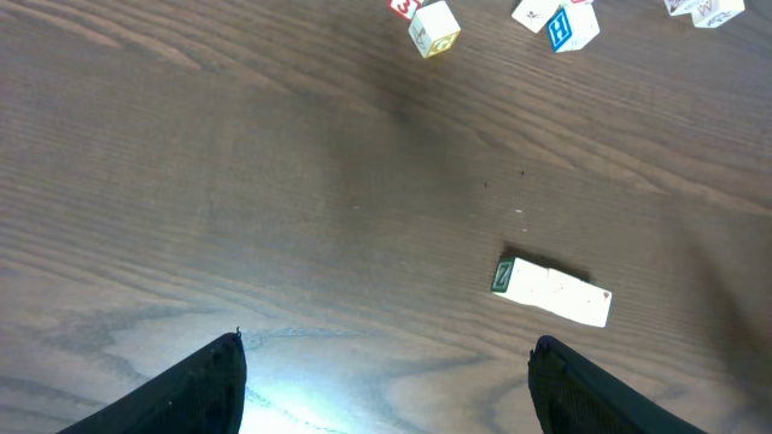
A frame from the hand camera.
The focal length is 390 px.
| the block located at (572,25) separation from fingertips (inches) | 14.6 |
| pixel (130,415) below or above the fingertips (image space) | below |
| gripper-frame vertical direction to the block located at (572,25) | up |
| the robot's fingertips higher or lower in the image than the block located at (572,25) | lower |
